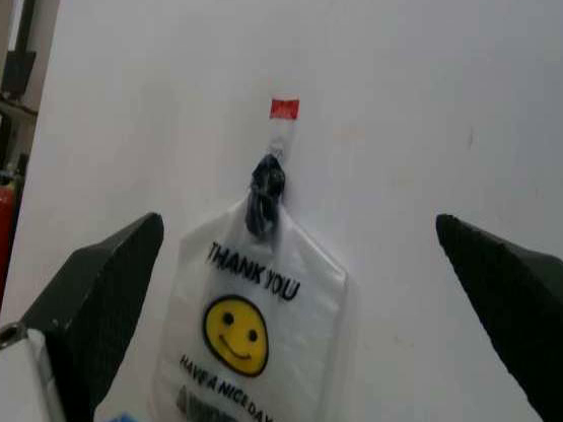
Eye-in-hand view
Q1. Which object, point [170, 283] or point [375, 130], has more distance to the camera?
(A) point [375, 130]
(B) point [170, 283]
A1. B

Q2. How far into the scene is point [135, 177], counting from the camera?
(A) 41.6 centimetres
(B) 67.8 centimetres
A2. B

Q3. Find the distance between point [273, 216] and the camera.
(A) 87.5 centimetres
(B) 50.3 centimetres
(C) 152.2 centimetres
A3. B

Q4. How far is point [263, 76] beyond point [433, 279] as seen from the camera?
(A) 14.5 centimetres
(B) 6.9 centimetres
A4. A

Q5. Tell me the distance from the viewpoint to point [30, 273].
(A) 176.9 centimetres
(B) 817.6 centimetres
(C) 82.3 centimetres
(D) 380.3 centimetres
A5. C

